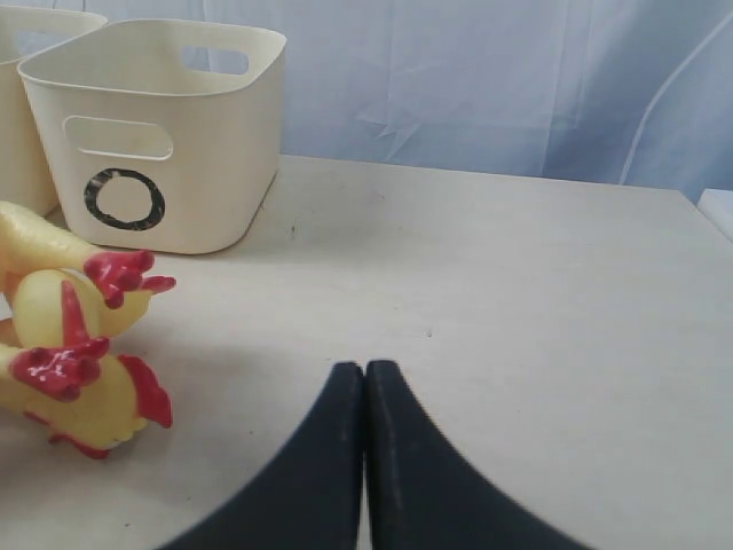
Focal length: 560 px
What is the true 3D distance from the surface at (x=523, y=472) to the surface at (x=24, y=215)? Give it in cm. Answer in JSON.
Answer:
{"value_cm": 31.3}
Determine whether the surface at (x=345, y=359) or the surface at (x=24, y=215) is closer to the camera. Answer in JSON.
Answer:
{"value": "surface at (x=24, y=215)"}
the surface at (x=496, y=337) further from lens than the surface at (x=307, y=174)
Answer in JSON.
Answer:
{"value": false}
